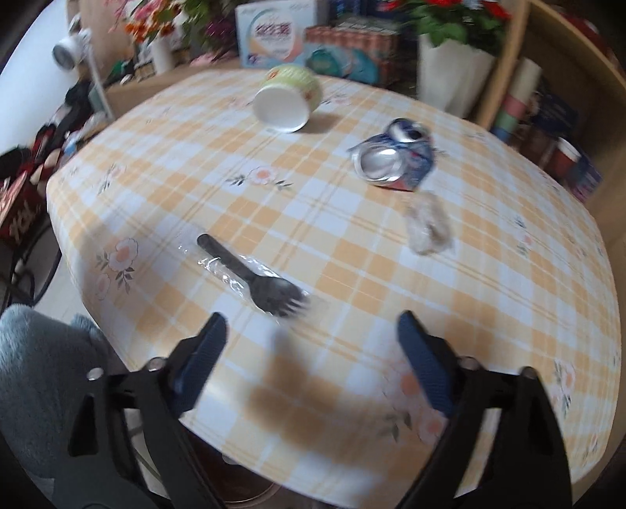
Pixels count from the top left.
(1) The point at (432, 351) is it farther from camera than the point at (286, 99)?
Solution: No
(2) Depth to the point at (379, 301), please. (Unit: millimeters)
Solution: The z-distance from the camera to the point at (379, 301) is 167 mm.
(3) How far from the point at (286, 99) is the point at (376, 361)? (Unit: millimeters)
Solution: The direct distance between the point at (376, 361) and the point at (286, 99) works out to 275 mm.
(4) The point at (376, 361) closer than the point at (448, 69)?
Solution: Yes
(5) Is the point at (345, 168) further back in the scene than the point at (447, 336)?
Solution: Yes
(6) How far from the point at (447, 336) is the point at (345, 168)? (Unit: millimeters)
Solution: The vector from the point at (345, 168) to the point at (447, 336) has a length of 189 mm.
